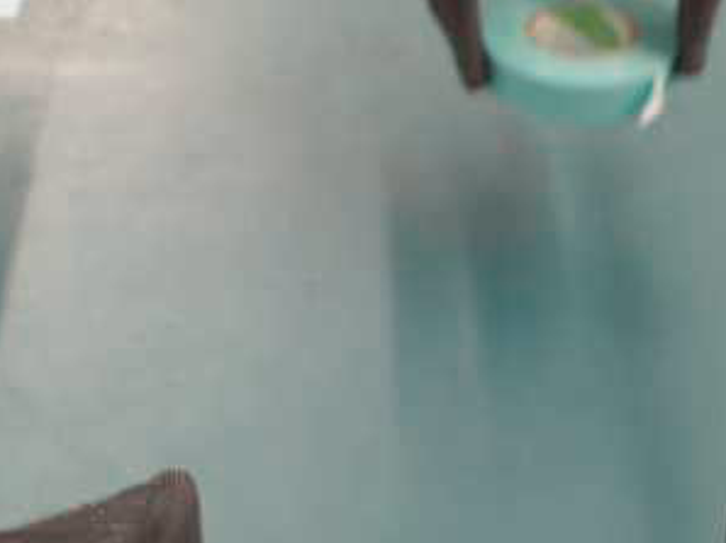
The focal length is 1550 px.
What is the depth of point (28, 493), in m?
0.35
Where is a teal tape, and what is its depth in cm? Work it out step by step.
Pixel: (581, 57)
Endpoints: (490, 56), (673, 56)
Size in pixels = 673 - 490 = 183 px
Actual size ≈ 4.3 cm
Depth = focal length × actual size / size in pixels = 1550 × 4.3 / 183 = 36.4 cm
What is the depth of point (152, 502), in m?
0.15
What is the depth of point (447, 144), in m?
0.45
